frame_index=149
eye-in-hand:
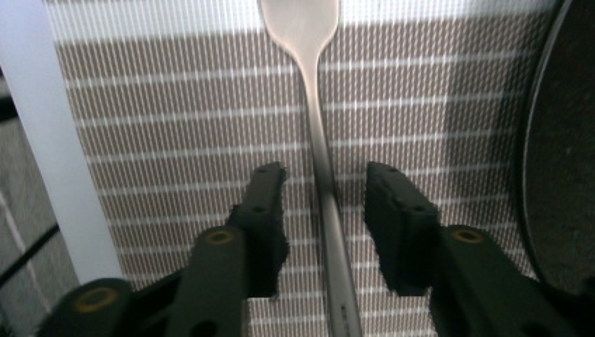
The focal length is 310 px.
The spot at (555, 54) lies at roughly 81mm from the camera.
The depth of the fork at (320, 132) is 105mm.
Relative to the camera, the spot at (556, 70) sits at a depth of 84mm.
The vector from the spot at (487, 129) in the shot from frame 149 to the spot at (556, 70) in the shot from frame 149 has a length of 28mm.
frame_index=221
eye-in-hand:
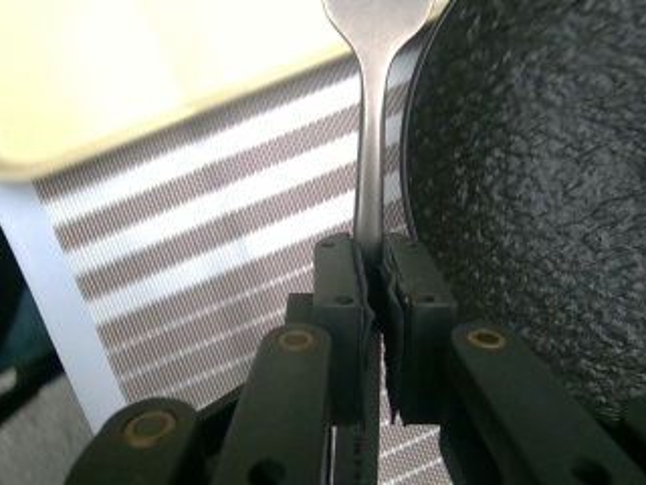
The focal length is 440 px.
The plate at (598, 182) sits 187mm from the camera.
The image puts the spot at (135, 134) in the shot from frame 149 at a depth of 106mm.
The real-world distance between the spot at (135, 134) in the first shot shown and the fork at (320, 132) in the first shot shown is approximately 65mm.
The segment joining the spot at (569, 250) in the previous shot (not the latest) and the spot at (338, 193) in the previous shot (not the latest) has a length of 85mm.
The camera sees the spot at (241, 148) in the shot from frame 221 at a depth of 188mm.
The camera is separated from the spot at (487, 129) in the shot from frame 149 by 108mm.
